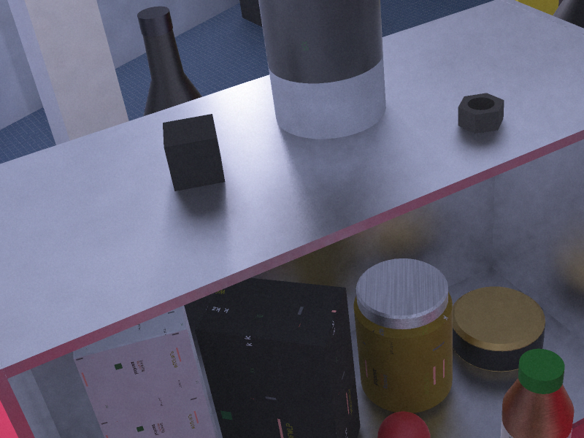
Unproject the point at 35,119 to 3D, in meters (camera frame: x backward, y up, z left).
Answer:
(-3.298, 0.412, 1.060)

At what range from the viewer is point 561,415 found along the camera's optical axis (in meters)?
0.55

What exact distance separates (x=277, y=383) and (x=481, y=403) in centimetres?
21.0

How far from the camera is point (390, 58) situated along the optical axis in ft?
1.99

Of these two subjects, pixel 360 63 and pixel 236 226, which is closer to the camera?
pixel 236 226

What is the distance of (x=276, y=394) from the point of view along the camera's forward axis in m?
0.60

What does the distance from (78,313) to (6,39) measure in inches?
119.41

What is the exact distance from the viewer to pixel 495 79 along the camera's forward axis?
0.56 m

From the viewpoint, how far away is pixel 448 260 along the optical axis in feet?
2.63

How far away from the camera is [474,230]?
2.622 ft

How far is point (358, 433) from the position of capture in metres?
0.68

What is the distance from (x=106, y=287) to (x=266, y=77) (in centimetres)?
24.5

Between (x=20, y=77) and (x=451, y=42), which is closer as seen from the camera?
(x=451, y=42)

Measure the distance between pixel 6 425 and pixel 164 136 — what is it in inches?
16.12

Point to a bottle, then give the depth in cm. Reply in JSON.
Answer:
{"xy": [538, 399], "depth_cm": 54.7}

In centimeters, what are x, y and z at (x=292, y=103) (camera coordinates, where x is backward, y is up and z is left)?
(-51.3, 7.4, 0.0)

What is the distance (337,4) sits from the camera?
46.8 cm

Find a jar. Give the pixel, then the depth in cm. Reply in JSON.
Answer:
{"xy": [404, 335], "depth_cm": 63.7}

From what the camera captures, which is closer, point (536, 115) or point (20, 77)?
point (536, 115)
